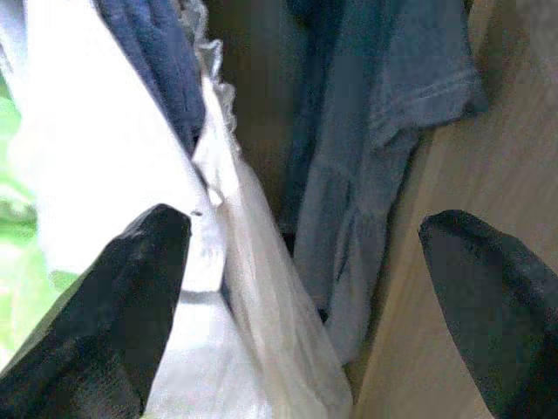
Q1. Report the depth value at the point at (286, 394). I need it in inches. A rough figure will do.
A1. Looks like 18 in.

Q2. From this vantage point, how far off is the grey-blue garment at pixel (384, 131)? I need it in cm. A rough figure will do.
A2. I'd say 27 cm.

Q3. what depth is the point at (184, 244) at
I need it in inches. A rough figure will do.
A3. That's 4 in.

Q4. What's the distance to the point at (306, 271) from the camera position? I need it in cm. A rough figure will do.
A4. Estimated at 47 cm.

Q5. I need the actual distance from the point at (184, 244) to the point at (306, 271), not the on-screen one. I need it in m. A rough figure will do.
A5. Somewhere around 0.39 m.

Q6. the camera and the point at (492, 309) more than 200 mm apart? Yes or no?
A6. No

